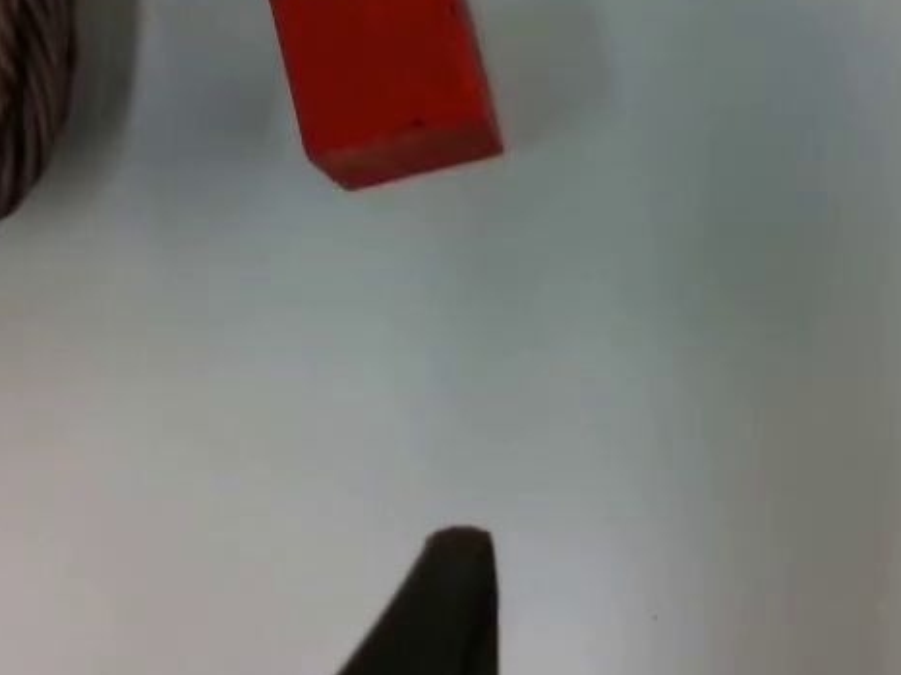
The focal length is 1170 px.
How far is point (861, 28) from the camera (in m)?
0.339
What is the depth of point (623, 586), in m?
0.328
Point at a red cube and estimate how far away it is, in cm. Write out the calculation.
Pixel: (383, 64)
Edge pixels: (292, 91), (476, 45)
Apparent size = √((476 − 292)² + (91 − 45)²) = 190 px
Real size ≈ 4.8 cm
Distance = focal length × real size ÷ apparent size = 1170 × 4.8 ÷ 190 = 29.6 cm
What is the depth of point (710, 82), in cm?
34.0
